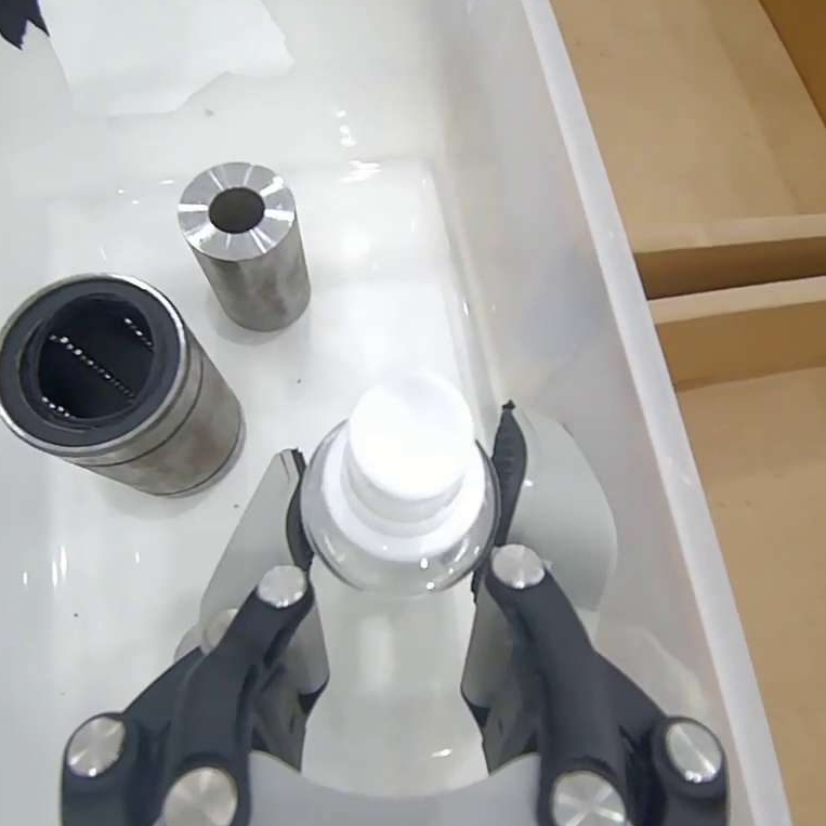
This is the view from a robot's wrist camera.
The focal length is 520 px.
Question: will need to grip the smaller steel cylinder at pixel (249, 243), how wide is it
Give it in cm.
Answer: That'd be about 3.7 cm.

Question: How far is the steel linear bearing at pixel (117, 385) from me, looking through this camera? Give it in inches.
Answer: 6.9 in.

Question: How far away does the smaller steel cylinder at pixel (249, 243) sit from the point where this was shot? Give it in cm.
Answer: The smaller steel cylinder at pixel (249, 243) sits about 16.5 cm away.

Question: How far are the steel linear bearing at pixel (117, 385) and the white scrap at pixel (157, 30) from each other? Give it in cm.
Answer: 11.8 cm or so.

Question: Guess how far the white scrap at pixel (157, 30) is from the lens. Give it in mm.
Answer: Estimated at 162 mm.

